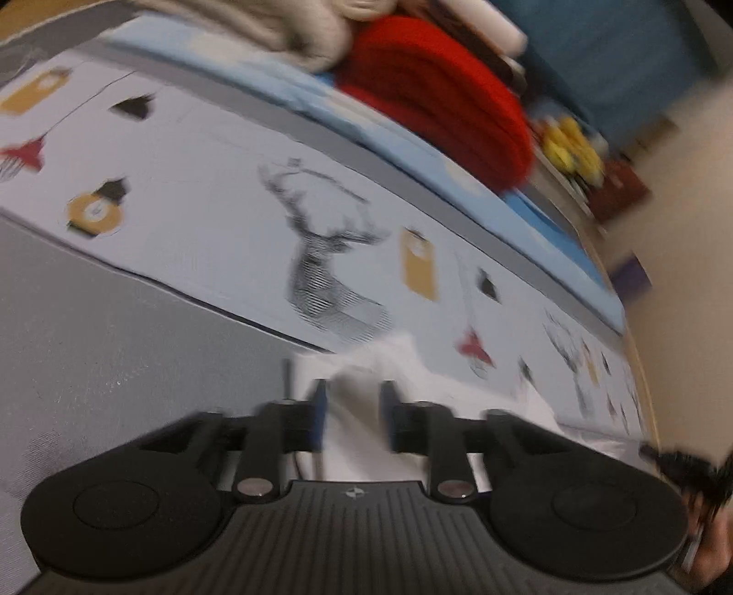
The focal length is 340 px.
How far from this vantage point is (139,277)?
24.8cm

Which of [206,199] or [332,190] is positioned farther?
[332,190]

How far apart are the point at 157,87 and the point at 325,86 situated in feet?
1.106

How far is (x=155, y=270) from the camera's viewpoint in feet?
0.854

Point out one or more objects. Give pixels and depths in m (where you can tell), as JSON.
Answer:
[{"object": "light blue mat", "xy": [412, 151], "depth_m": 0.650}, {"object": "small white garment", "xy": [412, 380]}]

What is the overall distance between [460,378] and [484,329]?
128 millimetres

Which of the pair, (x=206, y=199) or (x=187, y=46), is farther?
(x=187, y=46)

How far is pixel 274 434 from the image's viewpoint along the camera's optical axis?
8.3 centimetres

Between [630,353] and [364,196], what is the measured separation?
1264 mm

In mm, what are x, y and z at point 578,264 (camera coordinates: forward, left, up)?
(1112, -853, 162)

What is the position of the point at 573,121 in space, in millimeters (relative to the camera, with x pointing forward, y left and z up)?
(1237, -1053, 904)

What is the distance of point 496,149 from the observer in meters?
0.742

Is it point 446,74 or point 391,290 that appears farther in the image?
point 446,74

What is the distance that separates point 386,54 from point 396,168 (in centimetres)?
27.2

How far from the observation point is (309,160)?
18.32 inches

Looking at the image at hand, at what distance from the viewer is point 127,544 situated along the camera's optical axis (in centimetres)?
3.7

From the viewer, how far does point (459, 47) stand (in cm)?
60.3

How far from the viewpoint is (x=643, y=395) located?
0.925m
